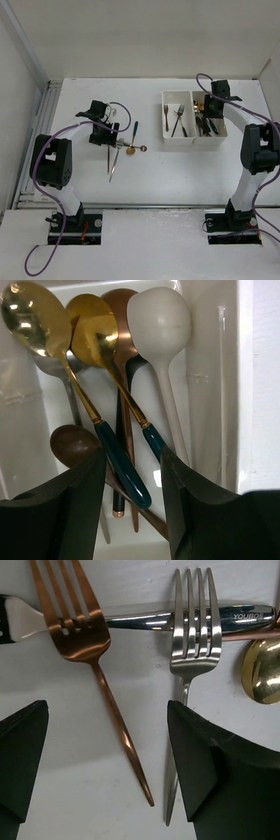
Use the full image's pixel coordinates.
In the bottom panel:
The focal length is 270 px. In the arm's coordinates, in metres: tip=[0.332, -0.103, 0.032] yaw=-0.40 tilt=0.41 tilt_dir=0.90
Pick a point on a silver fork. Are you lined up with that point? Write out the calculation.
Silver fork: pixel (195, 638)
Spot straight below the gripper: (103, 690)
Error right in the picture: about 0.049 m
Error up in the picture: about 0.035 m
Picture right, in the arm's axes = (cos(yaw), sin(yaw)) = (cos(-0.40), sin(-0.40)) = (0.921, -0.389)
Picture up, in the arm's axes = (-sin(yaw), cos(yaw)) = (0.389, 0.921)
Move = error right * picture right + error up * picture up = 0.049 * (0.921, -0.389) + 0.035 * (0.389, 0.921) = (0.059, 0.013) m
Target = tip + move = (0.332, -0.103) + (0.059, 0.013) = (0.391, -0.090) m
Distance to move = sqrt(0.059^2 + 0.013^2) = 0.060 m
Lined up (within 0.02 m)? 0.060 >= 0.02, so no
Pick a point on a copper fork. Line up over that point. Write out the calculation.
Copper fork: pixel (74, 627)
Spot straight below the gripper: (103, 690)
Error right in the picture: about -0.013 m
Error up in the picture: about 0.042 m
Picture right, in the arm's axes = (cos(yaw), sin(yaw)) = (cos(-0.40), sin(-0.40)) = (0.921, -0.389)
Picture up, in the arm's axes = (-sin(yaw), cos(yaw)) = (0.389, 0.921)
Move = error right * picture right + error up * picture up = -0.013 * (0.921, -0.389) + 0.042 * (0.389, 0.921) = (0.004, 0.044) m
Target = tip + move = (0.332, -0.103) + (0.004, 0.044) = (0.336, -0.059) m
Distance to move = sqrt(0.004^2 + 0.044^2) = 0.044 m
Lined up already (within 0.02 m)? 0.044 >= 0.02, so no
